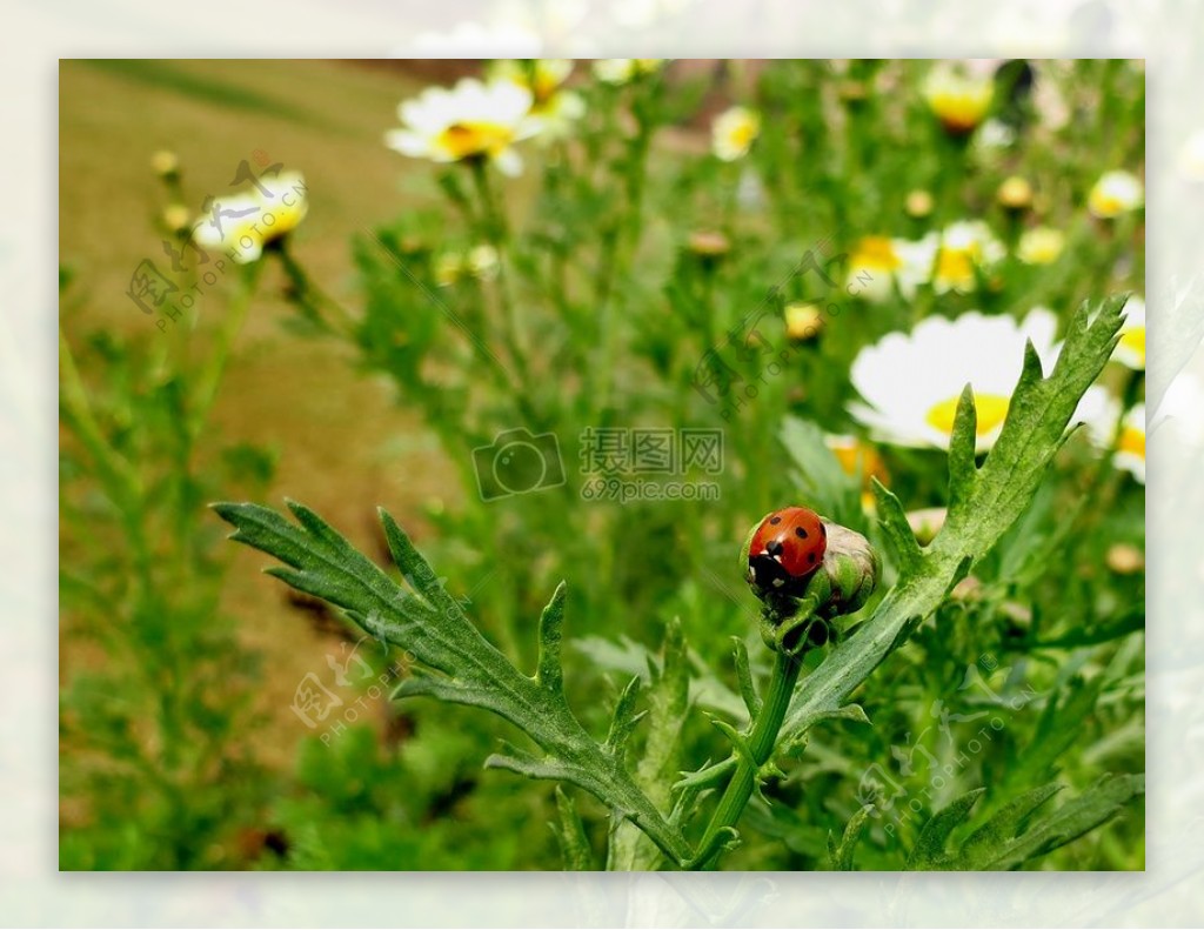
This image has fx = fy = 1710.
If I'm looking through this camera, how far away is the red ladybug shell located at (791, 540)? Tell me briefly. Maybe 12.1 cm.
